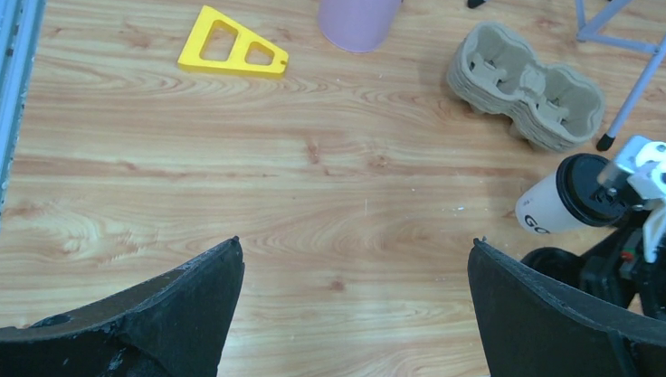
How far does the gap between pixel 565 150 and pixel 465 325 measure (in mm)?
274

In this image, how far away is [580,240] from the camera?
535 mm

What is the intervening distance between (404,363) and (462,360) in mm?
75

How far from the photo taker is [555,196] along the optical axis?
439 millimetres

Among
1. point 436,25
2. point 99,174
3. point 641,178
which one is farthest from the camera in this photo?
point 436,25

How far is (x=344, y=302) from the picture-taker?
448mm

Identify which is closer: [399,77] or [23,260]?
[23,260]

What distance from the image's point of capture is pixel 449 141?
54.8 centimetres

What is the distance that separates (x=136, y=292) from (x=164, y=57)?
48.5 centimetres

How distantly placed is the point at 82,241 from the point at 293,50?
34.7 cm

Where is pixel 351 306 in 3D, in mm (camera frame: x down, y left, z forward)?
(136, -22, 448)

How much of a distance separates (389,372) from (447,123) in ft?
1.128

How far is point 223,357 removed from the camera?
1.338ft

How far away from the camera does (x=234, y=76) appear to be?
52.0 cm

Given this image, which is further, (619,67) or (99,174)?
(619,67)

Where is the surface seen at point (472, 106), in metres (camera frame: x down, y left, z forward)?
(-0.122, -0.207, 0.569)

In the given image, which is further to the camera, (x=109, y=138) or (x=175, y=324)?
(x=109, y=138)

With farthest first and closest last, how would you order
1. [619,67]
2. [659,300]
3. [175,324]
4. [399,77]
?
[619,67], [399,77], [659,300], [175,324]

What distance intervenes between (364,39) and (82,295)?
0.456 metres

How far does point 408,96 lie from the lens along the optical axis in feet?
1.841

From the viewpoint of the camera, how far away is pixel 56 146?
451 mm

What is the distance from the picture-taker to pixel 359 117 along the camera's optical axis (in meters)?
0.534

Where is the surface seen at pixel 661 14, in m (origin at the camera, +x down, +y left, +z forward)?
(-0.350, -0.661, 0.747)
